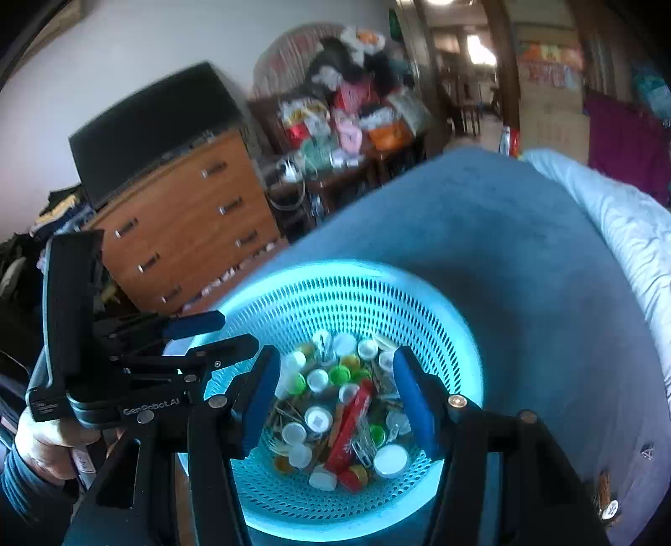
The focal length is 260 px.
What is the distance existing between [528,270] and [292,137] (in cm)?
131.9

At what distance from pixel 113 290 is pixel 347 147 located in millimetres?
1454

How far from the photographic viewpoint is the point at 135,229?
2.565 feet

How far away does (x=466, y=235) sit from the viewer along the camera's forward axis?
526 millimetres

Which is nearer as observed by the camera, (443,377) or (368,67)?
(443,377)

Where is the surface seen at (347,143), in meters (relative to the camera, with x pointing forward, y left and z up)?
(1.388, -0.076, 0.845)

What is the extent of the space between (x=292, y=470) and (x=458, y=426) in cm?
27.5

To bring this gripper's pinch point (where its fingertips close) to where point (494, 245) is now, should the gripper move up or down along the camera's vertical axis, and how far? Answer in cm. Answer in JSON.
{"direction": "up", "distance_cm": 12.1}

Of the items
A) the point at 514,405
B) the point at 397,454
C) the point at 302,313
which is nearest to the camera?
the point at 397,454

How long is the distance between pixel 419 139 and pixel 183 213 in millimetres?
1681

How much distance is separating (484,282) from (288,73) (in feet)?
5.355

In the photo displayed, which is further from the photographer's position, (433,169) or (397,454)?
(433,169)

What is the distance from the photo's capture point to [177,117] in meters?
0.869

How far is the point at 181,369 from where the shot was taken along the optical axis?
4.99 inches

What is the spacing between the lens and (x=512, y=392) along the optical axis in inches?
10.63

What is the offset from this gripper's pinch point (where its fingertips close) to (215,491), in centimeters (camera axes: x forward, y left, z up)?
(-8.6, 3.1, -1.5)

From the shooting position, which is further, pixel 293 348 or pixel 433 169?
pixel 433 169

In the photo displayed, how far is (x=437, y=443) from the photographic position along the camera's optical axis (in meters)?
0.067

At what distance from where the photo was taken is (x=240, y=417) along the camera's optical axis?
0.074 metres

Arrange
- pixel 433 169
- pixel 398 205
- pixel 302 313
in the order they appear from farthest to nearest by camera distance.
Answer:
pixel 433 169 → pixel 398 205 → pixel 302 313

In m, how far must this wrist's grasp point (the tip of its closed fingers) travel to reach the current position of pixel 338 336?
0.269

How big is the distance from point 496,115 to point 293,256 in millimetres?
4723

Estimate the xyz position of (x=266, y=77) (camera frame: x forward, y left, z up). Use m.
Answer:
(1.146, 0.414, 1.242)

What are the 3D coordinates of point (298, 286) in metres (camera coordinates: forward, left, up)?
(0.385, 0.055, -0.003)

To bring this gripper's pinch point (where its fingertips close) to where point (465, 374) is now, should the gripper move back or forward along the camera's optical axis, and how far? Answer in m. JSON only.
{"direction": "forward", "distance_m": 0.088}

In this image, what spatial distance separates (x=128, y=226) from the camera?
0.759 metres

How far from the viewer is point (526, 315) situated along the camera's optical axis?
348 mm
